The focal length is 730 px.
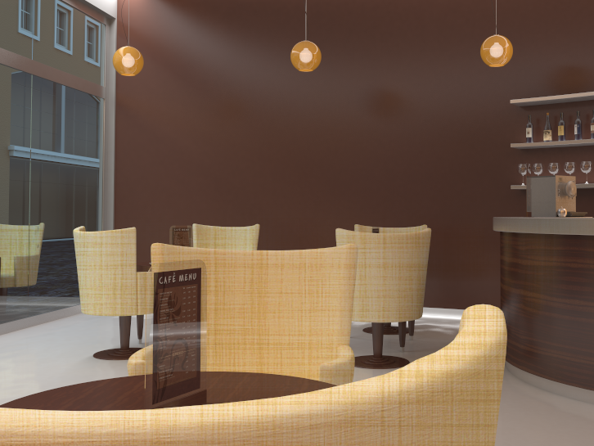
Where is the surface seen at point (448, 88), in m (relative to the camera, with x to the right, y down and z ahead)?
(1.65, -1.46, 7.77)

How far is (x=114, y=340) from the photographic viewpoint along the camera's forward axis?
6.61 meters

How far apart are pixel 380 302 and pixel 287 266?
2584 millimetres

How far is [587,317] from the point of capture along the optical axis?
4.22 m

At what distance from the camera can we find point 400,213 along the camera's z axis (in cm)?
803

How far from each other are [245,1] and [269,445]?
857cm

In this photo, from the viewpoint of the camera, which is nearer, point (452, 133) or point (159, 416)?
point (159, 416)

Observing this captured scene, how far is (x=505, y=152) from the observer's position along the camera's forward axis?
7.45 metres

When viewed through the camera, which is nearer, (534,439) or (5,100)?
(534,439)

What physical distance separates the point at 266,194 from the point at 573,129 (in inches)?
138

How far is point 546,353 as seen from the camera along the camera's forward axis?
451cm

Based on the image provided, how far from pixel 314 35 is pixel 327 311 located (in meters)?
6.32

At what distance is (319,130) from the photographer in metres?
8.37

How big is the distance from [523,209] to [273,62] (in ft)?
11.0

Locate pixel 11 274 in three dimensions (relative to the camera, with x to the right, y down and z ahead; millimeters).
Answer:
(-2691, 480, 7068)

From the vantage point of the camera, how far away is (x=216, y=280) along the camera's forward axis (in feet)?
8.83

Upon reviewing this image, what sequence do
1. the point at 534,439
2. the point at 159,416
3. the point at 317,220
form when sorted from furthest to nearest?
the point at 317,220, the point at 534,439, the point at 159,416

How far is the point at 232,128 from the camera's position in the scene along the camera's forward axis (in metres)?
8.64

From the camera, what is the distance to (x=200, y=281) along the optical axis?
171 centimetres

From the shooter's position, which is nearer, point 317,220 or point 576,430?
point 576,430

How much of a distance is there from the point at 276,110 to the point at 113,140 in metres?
2.05

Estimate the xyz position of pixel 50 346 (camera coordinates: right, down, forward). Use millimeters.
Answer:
(-2069, 1034, 6312)

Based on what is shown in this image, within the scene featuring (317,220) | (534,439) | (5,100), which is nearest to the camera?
(534,439)
